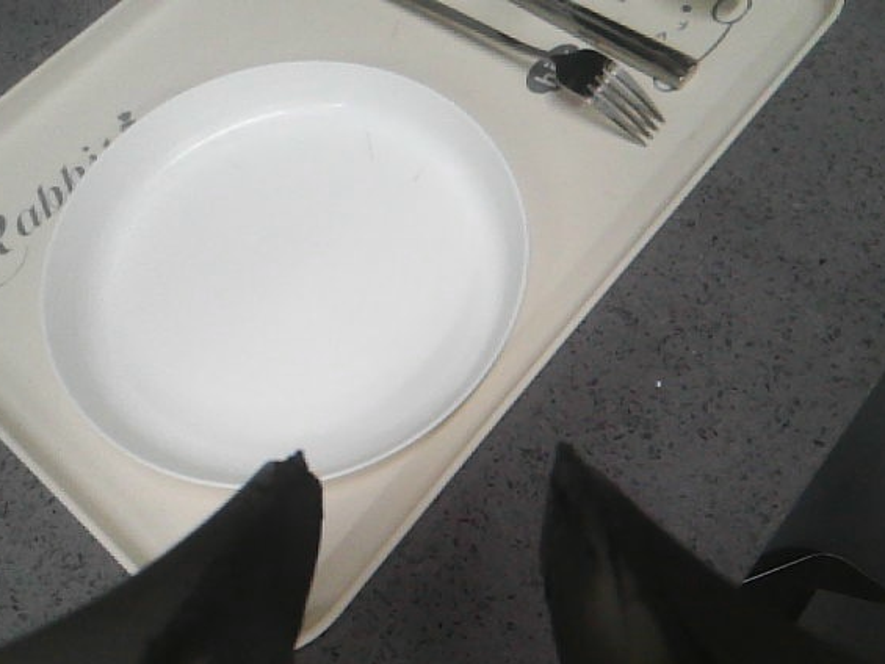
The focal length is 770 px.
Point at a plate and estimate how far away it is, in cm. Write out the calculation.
Location: (284, 273)
Endpoints: (42, 293), (526, 251)
Span in the image = √((526 - 42)² + (293 - 251)²) = 486 px
Physical span ≈ 18.3 cm
Depth = focal length · physical span / span in the image = 770 · 18.3 / 486 = 29.0 cm
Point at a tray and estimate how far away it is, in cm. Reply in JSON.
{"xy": [597, 191], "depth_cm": 31.3}
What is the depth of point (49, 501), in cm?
27.8
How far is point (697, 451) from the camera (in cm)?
26.6
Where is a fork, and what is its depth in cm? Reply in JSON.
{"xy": [588, 74], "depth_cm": 32.8}
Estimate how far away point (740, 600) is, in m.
0.080
